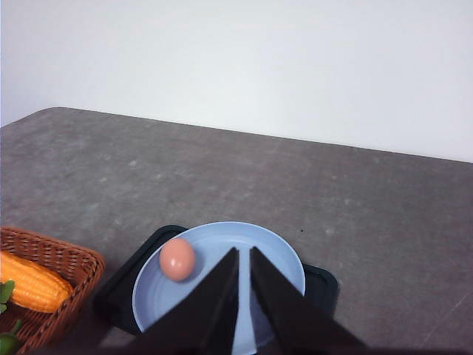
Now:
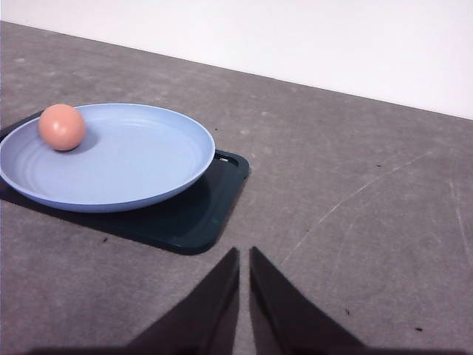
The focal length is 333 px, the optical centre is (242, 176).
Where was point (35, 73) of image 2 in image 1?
[146, 178]
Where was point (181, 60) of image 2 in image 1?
[262, 136]
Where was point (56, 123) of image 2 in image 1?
[173, 259]
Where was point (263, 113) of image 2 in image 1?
[346, 201]
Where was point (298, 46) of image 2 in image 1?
[377, 117]
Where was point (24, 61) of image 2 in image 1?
[135, 163]
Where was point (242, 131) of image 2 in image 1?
[326, 230]
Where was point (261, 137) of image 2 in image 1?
[347, 237]
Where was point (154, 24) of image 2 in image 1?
[237, 108]
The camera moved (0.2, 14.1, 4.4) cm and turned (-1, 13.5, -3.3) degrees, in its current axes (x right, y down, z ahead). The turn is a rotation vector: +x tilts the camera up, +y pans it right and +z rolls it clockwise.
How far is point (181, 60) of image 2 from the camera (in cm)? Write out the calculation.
In image 1: (262, 136)
Lens distortion: small
Without the rotation = (262, 136) rotated by (1, -13.5, 3.3) degrees = (185, 128)
Disparity in y = 128 - 60 = 68 px
Pixels from centre = 128 - 176 = -48 px
Depth = (focal length * move down - pixels from centre * move ahead) / disparity = (333 * 14.1 - (-48) * 4.4) / 68 = (4695.3 - (-211.2)) / 68 = 4906.5 / 68 = 72.2 cm
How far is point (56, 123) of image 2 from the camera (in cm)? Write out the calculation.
In image 1: (173, 259)
Lens distortion: small
Without the rotation = (173, 259) rotated by (1, -13.5, 3.3) degrees = (81, 253)
Disparity in y = 253 - 123 = 130 px
Pixels from centre = 253 - 176 = 77 px
Depth = (focal length * move down - pixels from centre * move ahead) / disparity = (333 * 14.1 - 77 * 4.4) / 130 = (4695.3 - 338.8) / 130 = 4356.5 / 130 = 33.5 cm
